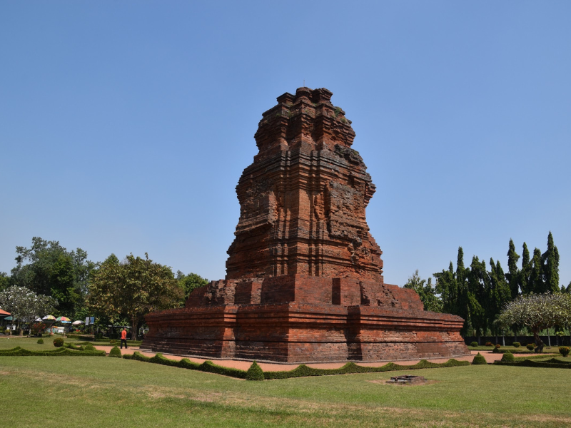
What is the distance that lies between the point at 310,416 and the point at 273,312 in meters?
7.66

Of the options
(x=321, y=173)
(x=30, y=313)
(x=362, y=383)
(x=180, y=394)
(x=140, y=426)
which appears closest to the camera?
(x=140, y=426)

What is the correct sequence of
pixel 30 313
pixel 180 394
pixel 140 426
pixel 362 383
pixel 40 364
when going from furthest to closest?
pixel 30 313 → pixel 40 364 → pixel 362 383 → pixel 180 394 → pixel 140 426

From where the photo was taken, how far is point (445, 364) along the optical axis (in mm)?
14797

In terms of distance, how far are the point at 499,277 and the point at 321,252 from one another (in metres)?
35.0

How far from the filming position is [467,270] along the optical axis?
4741 cm

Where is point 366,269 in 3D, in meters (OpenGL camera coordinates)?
(3.55, -2.42, -19.33)

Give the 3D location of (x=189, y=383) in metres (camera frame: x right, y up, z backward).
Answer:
(-2.13, -3.76, -9.79)

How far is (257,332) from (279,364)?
1757 mm

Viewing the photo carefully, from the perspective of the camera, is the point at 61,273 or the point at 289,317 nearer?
the point at 289,317

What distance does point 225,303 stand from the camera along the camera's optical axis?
17094 millimetres

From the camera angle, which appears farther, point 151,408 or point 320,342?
point 320,342

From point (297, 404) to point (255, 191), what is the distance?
1391 cm

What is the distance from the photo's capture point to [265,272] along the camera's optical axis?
1806 centimetres

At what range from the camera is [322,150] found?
64.2 feet

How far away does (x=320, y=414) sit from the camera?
6672mm

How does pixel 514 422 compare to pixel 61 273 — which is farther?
pixel 61 273

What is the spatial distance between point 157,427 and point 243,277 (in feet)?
42.5

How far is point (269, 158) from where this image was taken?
66.3ft

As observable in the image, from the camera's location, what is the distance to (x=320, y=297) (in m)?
15.8

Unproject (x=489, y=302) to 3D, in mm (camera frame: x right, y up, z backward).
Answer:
(20656, -8904, -44562)

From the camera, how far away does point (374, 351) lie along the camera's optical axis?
1495 centimetres

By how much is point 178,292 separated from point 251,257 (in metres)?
19.8
